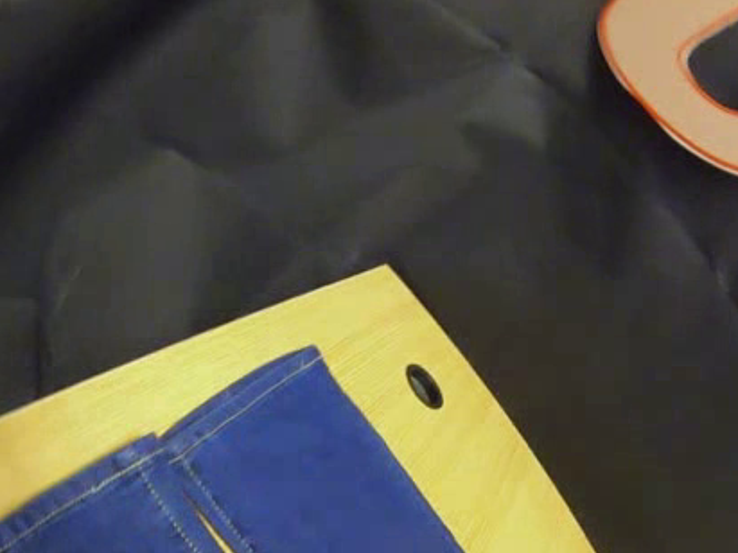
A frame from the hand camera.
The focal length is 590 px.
- the surface at (636, 444) → the surface at (311, 501) length: 45cm.
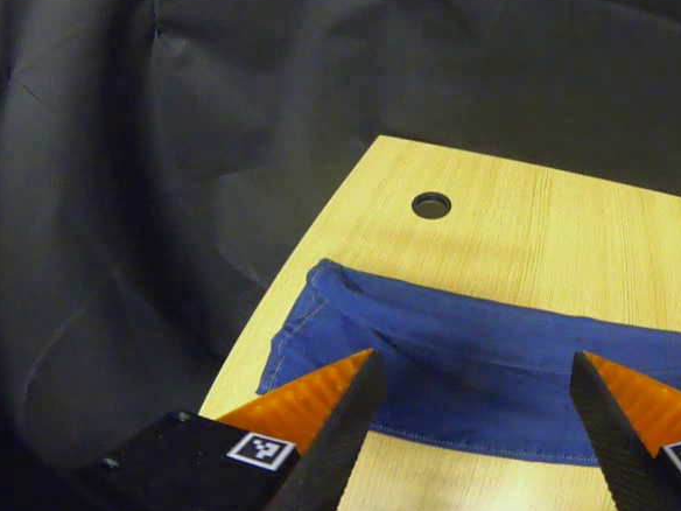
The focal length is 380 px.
- the surface at (634, 439) → the surface at (254, 436) length: 10cm.
